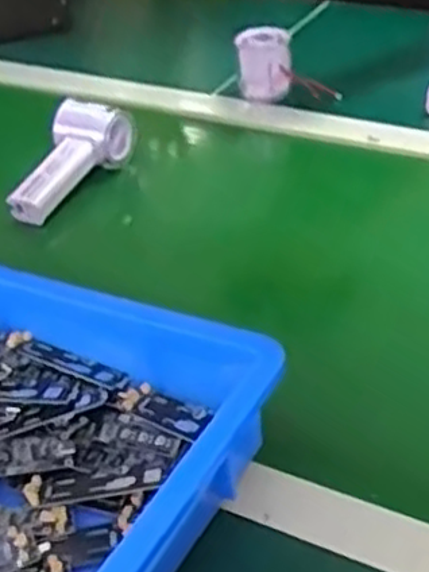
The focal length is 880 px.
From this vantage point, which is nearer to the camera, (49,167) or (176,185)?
(49,167)

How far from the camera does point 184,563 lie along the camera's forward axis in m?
0.47

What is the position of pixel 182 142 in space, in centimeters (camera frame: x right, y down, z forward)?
(-4.8, -22.0, 138.9)

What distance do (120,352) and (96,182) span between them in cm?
31.1

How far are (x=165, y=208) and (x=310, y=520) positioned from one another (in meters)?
1.07

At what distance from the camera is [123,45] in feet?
3.86

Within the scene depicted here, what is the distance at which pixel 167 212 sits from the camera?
152.1 cm

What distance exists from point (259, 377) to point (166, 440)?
85 millimetres

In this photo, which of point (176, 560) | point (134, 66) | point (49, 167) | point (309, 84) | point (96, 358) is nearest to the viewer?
point (176, 560)

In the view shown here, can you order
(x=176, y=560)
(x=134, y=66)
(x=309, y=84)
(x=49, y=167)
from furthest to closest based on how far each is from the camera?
(x=134, y=66), (x=309, y=84), (x=49, y=167), (x=176, y=560)

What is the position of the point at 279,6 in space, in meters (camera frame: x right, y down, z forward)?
(0.105, -0.441, 1.446)

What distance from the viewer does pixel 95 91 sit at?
1.35 m

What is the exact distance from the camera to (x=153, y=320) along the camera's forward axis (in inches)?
22.07

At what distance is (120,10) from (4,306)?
2.259 feet

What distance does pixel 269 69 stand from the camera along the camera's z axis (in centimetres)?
92.2

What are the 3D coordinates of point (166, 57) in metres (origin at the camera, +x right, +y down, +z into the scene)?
(-0.062, -0.296, 1.185)

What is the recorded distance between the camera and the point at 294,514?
495 mm

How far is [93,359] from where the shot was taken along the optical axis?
584mm

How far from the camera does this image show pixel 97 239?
35.05 inches

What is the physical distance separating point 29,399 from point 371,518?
8.82 inches

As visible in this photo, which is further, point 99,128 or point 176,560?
point 99,128

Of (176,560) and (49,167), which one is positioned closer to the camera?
(176,560)

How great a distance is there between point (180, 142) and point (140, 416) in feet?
2.93
